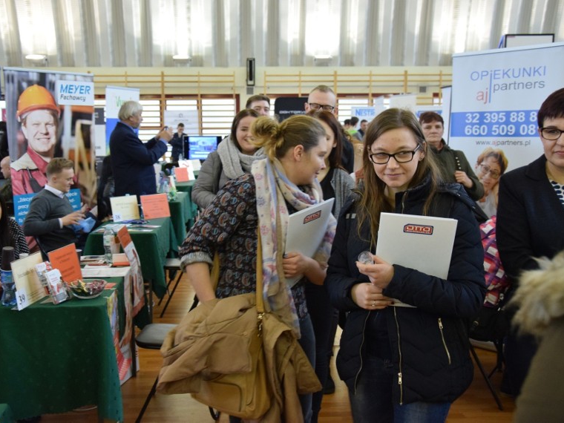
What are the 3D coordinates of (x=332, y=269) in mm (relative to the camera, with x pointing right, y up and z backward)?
(157, -182, -1527)

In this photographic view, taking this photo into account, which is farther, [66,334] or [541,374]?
[66,334]

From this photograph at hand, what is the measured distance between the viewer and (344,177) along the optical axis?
239 cm

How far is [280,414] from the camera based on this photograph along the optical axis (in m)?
1.53

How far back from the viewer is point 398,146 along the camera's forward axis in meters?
1.35

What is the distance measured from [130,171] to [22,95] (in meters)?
1.25

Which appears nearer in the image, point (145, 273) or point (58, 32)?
point (145, 273)

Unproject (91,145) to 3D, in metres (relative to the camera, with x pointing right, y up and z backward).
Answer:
(-1.99, 0.69, -5.08)

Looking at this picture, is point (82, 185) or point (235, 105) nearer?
point (82, 185)

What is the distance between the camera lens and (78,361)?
2.24 metres

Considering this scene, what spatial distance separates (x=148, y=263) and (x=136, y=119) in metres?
1.61

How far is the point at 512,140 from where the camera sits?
3.65 meters

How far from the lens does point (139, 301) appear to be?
118 inches

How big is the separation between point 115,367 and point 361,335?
4.44 ft

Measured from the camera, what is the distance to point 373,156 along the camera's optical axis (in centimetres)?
140

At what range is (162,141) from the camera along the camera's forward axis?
4911mm

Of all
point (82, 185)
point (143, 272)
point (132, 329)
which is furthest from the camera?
point (82, 185)

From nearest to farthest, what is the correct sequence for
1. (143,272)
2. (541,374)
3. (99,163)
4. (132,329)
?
(541,374)
(132,329)
(143,272)
(99,163)

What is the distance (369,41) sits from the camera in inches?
536

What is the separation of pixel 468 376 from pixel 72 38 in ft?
47.5

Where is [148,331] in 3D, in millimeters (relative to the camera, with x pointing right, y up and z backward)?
(-710, -635, -2578)

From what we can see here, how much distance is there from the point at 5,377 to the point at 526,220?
222 cm

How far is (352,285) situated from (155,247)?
2.57 meters
